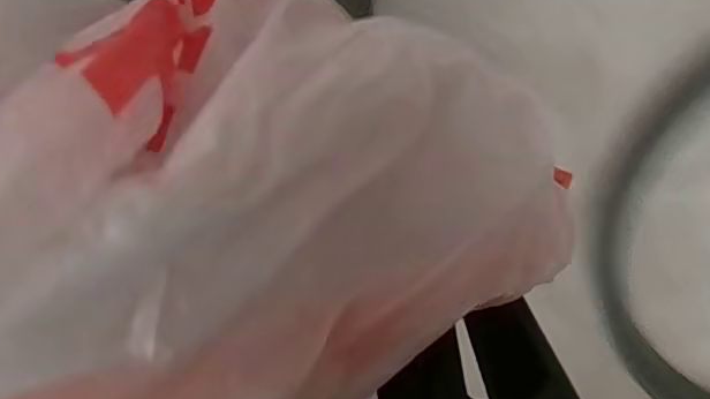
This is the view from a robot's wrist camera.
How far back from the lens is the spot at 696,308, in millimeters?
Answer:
around 377 millimeters
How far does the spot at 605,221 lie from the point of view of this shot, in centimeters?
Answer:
around 35.8 centimeters
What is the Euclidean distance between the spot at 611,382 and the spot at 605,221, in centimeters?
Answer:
around 10.1 centimeters
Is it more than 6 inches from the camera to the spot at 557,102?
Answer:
yes
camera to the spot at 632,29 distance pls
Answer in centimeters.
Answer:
around 31.2 centimeters
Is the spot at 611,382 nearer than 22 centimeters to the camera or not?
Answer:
no
